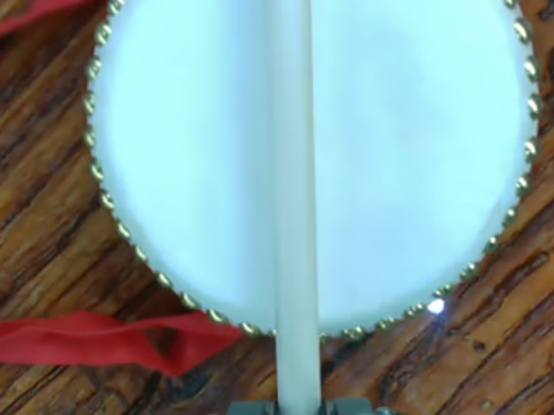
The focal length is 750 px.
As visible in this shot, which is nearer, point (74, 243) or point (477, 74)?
point (477, 74)

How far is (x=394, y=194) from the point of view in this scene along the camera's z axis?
26.8cm

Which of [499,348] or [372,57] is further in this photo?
[499,348]

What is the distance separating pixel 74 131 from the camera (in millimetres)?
387

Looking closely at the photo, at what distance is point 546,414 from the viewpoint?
401 millimetres

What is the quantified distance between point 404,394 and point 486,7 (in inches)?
8.81

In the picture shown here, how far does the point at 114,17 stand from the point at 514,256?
23.4cm

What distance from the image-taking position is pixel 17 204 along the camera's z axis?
39.6 centimetres

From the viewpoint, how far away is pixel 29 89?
38.4 cm

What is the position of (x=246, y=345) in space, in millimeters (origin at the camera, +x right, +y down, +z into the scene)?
(-16, 74, 404)

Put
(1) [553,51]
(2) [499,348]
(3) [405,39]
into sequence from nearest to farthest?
1. (3) [405,39]
2. (1) [553,51]
3. (2) [499,348]

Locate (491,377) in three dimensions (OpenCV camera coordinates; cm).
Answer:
(11.4, 9.1, 39.9)

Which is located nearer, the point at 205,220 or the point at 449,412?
the point at 205,220

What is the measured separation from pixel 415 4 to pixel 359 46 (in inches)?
0.93

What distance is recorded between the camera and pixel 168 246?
0.278 meters

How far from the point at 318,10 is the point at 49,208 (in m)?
0.202

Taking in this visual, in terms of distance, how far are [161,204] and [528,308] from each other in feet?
0.707

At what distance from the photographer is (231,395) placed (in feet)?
1.344

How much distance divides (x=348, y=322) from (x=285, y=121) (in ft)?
0.327

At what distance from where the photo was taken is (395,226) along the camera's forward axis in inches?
10.66

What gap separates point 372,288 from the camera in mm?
277

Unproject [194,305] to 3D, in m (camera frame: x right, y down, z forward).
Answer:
(-0.031, 0.037, 0.287)

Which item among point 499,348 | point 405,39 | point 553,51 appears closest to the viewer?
point 405,39
